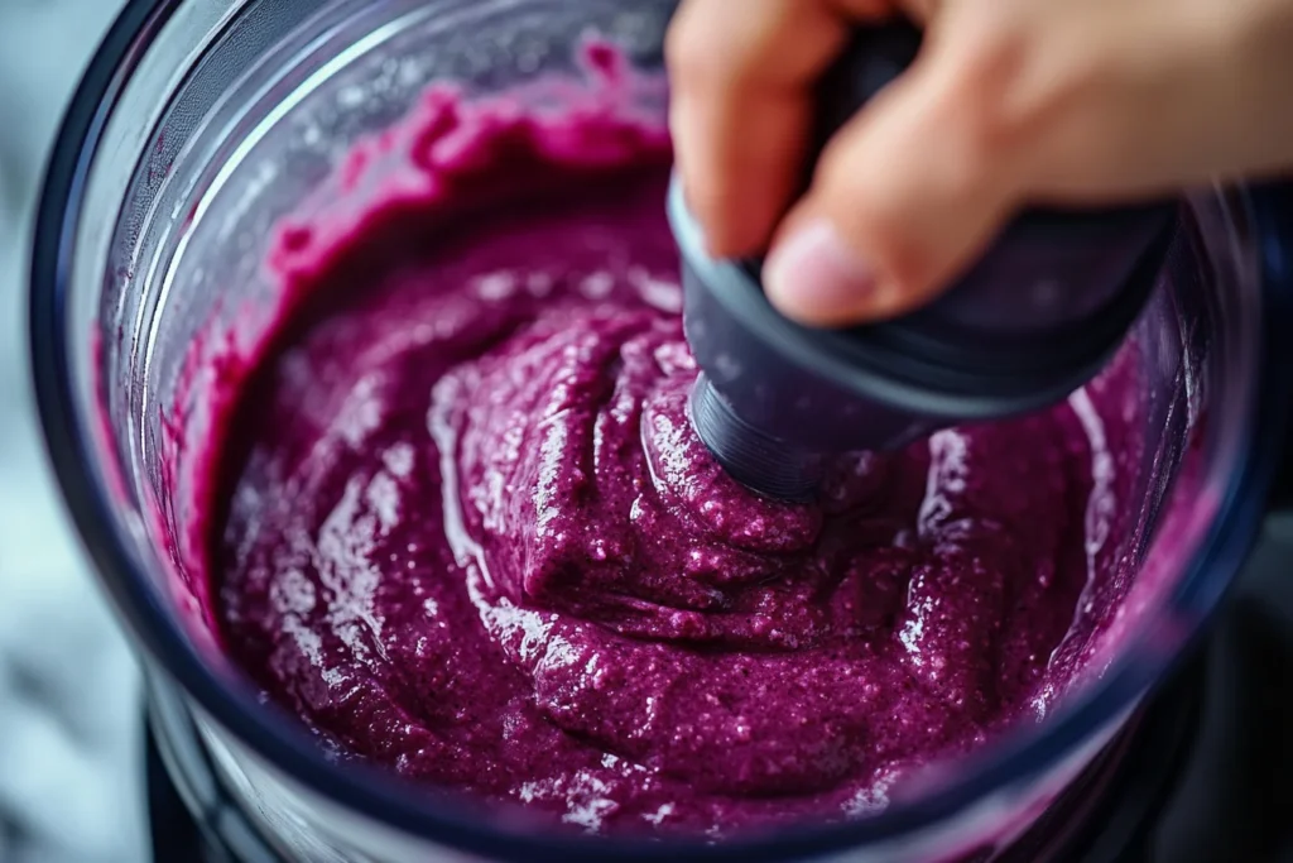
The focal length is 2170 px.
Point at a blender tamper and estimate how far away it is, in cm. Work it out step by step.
Position in the image: (921, 351)
Edge pixels: (696, 389), (1169, 241)
Span in the image = √((1169 − 696)² + (389 − 241)²) = 496 px
Real span ≈ 6.5 cm
Distance from the camera = focal length × real span / span in the image = 2170 × 6.5 / 496 = 28.4 cm
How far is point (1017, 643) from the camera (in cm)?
37.8
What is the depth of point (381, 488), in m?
0.41
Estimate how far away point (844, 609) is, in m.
0.38
